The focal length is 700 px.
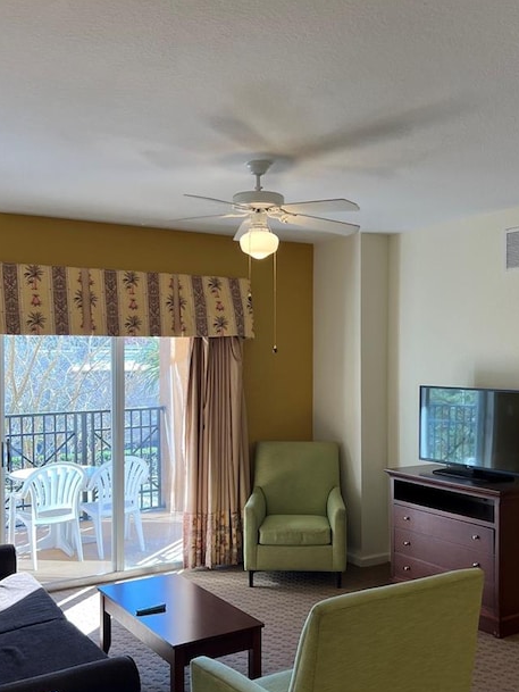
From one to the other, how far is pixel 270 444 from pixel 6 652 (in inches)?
112

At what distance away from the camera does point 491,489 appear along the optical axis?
3959mm

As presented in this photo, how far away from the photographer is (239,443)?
17.7 ft

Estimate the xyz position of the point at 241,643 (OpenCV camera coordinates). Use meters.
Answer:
(-0.08, 1.36, 3.15)

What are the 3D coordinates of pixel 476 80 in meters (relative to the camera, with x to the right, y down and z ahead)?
(0.75, -0.91, 2.41)

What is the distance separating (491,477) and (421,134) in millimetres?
2297

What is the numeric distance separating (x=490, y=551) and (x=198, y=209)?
2.77m

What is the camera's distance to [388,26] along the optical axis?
6.71ft

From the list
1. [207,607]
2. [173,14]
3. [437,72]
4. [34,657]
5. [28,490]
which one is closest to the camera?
[173,14]

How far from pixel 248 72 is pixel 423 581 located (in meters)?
1.72

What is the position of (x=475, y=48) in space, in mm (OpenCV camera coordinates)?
(668, -919, 2169)

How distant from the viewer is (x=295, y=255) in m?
5.82

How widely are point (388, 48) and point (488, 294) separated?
276 centimetres

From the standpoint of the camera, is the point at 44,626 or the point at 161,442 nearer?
the point at 44,626

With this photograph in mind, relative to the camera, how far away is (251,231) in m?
3.21

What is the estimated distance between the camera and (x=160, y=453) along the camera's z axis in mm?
5323

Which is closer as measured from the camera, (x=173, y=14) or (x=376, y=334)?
(x=173, y=14)

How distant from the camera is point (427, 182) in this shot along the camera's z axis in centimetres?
380

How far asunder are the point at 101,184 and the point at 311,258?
2408 mm

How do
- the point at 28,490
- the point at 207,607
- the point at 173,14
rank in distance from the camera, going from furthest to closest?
the point at 28,490, the point at 207,607, the point at 173,14

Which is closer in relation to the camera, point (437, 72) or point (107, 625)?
point (437, 72)

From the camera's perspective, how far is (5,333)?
179 inches

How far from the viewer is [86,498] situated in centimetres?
505
